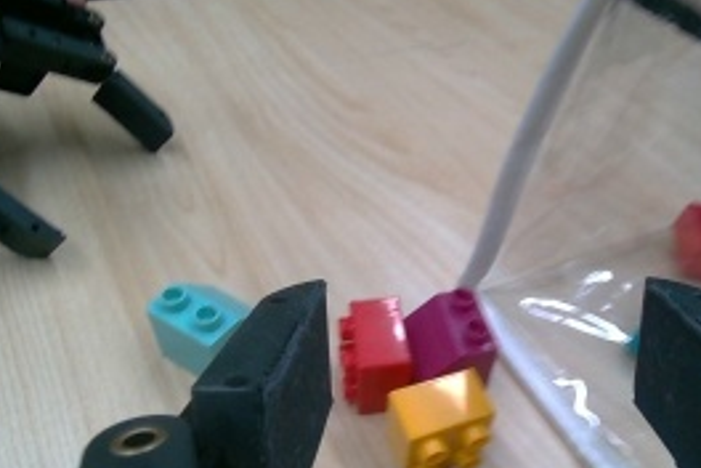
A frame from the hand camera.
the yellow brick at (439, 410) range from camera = 0.193 m
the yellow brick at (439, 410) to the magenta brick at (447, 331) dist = 0.037 m
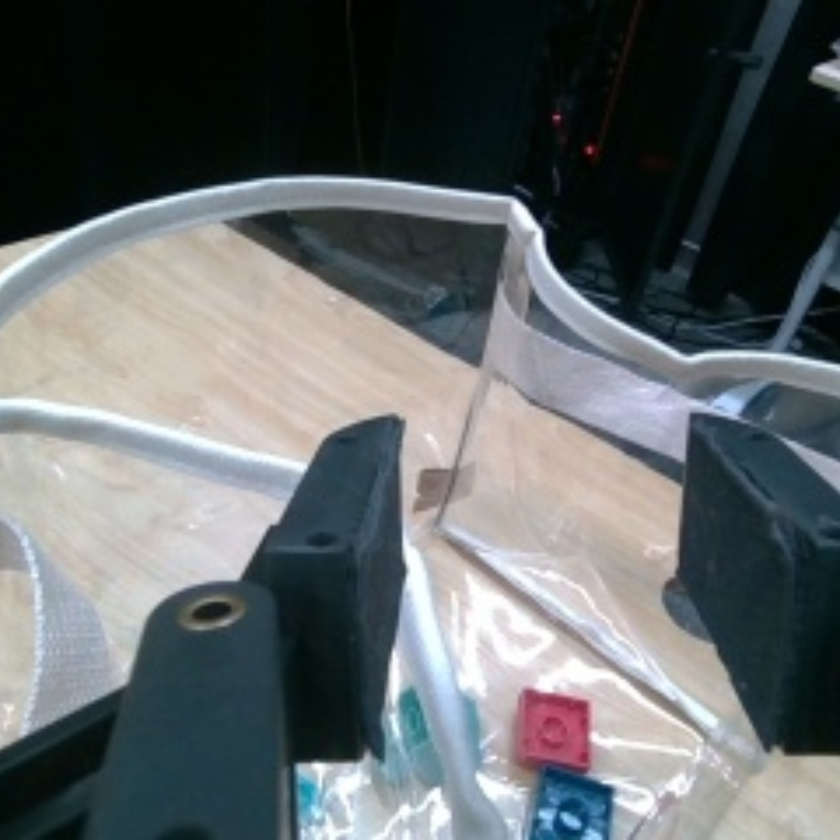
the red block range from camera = 0.330 m
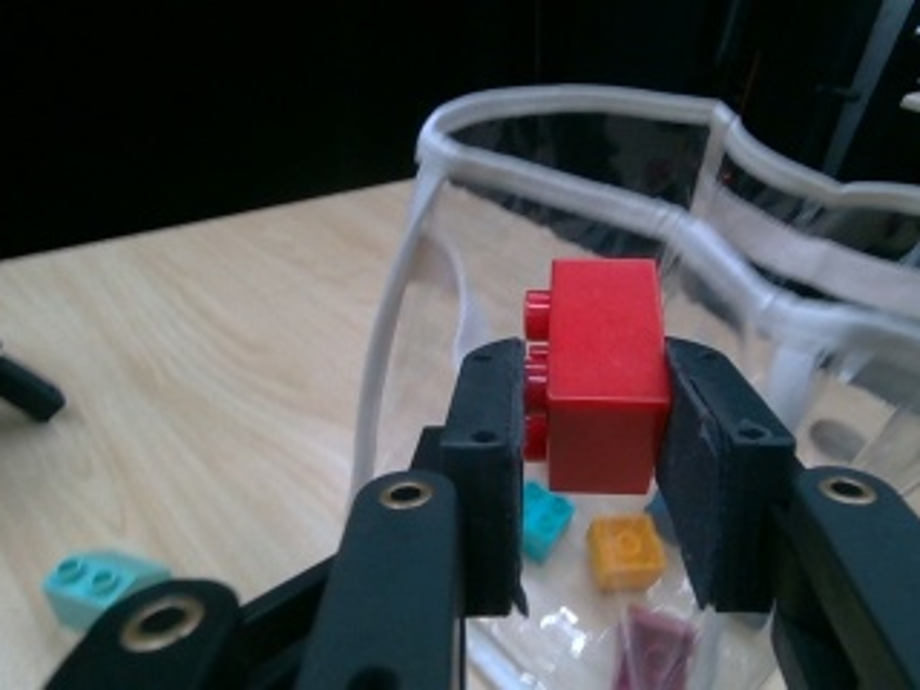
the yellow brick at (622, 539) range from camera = 0.318 m
